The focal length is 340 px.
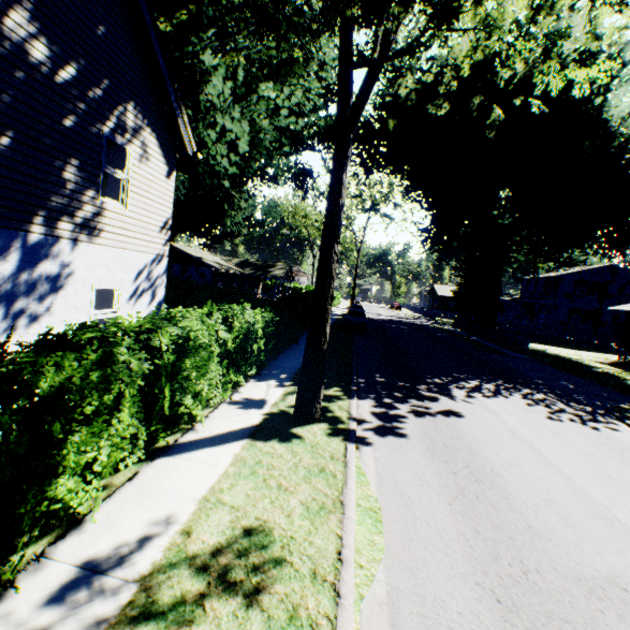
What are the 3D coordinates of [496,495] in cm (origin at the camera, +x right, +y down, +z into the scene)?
(315, 314, 608)

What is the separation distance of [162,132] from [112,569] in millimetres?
10343

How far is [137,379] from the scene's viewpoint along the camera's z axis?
5.26m

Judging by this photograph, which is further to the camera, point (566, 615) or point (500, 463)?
point (500, 463)

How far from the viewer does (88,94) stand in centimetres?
709

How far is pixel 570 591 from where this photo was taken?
4.17 meters

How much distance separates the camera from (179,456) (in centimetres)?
567

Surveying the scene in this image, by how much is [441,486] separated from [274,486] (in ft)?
9.91

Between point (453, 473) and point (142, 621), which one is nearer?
point (142, 621)

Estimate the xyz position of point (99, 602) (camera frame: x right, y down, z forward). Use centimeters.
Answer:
(-198, 264, 307)

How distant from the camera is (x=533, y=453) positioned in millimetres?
8137

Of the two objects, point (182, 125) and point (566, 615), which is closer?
point (566, 615)

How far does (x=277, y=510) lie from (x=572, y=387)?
1692cm

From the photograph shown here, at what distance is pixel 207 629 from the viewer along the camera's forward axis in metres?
2.98

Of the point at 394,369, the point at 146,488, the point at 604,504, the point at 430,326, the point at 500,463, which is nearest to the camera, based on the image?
the point at 146,488

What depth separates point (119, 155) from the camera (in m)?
10.7

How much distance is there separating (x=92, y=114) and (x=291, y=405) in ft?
26.2

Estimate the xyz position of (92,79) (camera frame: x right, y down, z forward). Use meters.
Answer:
(-4.72, -4.98, 7.15)

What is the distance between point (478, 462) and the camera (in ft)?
23.9

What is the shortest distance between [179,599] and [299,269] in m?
70.0

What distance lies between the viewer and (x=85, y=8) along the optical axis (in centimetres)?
675

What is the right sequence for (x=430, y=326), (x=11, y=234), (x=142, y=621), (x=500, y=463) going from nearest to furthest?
(x=142, y=621) < (x=11, y=234) < (x=500, y=463) < (x=430, y=326)

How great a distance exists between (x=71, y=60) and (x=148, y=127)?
2.55 metres
